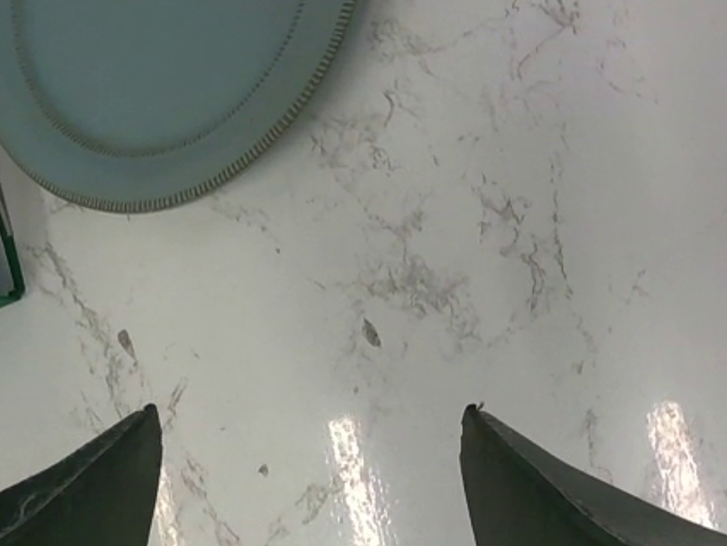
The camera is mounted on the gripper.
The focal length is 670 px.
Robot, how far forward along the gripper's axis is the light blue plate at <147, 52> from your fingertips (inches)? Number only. 8.6
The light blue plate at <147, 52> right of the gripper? No.
